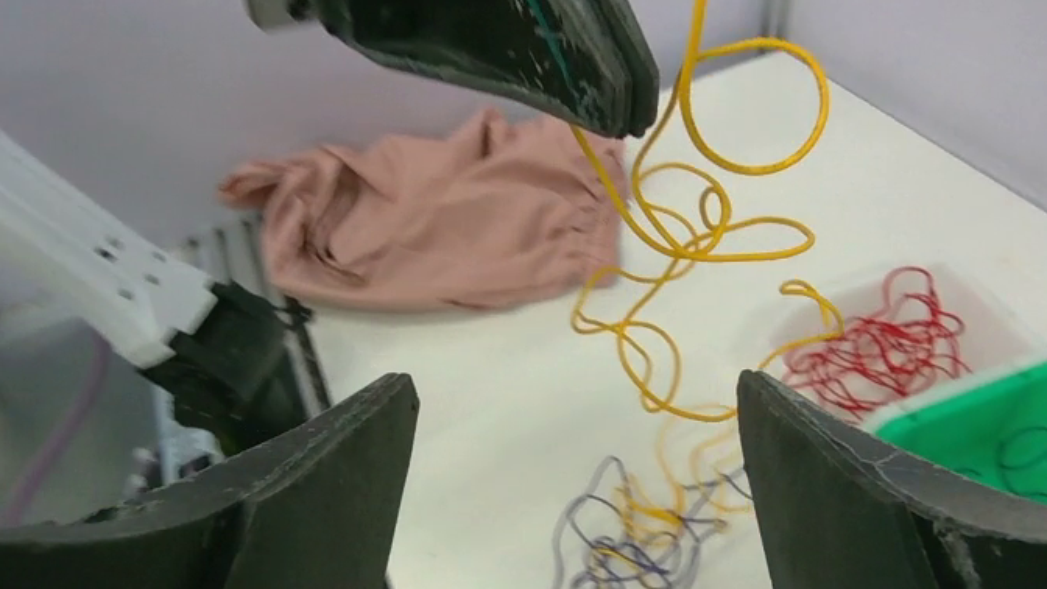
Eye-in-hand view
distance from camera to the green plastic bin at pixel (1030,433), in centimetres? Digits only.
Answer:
48.0
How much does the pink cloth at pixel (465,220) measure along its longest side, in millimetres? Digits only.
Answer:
346
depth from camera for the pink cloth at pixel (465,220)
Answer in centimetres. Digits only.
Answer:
65.9
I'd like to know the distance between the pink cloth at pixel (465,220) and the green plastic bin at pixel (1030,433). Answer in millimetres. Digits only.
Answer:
503
